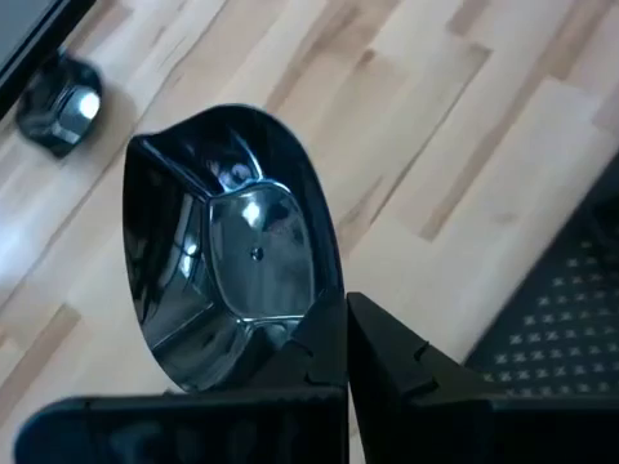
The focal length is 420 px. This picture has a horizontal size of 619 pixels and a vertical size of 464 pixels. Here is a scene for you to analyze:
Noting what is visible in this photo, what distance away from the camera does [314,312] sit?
0.295ft

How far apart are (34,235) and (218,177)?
311mm

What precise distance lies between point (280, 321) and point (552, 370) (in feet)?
0.709

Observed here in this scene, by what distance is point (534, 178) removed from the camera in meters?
0.295

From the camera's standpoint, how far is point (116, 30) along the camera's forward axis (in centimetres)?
40.6

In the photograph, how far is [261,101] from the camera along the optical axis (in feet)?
1.166

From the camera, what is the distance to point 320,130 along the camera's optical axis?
0.338 m

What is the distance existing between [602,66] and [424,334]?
0.775ft

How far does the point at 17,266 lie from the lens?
36.8 centimetres

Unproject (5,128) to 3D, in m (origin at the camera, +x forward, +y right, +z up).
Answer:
(0.406, -0.296, 0.101)

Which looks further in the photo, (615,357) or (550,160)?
(550,160)

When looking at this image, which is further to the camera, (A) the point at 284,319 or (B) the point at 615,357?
(B) the point at 615,357

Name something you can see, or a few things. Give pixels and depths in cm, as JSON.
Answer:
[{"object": "glossy black angular mini plate", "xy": [232, 259], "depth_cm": 15.0}]

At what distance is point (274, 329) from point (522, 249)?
0.709ft

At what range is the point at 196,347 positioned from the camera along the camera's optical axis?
0.485ft

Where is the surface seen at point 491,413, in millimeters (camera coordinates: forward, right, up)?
(38, 17, -17)

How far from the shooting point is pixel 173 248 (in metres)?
0.154

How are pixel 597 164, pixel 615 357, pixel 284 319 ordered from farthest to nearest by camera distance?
pixel 597 164 > pixel 615 357 > pixel 284 319
